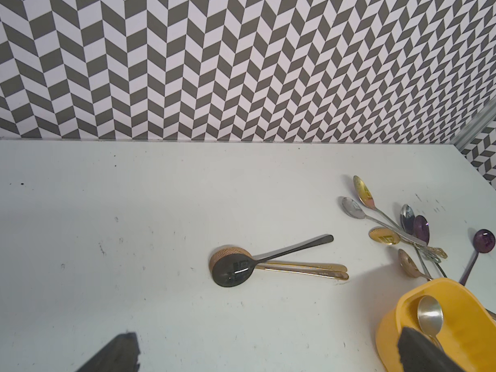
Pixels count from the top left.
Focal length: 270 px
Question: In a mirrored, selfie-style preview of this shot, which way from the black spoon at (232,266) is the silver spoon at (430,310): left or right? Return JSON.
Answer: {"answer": "left"}

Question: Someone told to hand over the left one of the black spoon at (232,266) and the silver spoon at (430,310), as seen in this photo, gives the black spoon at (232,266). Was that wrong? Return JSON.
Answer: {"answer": "no"}

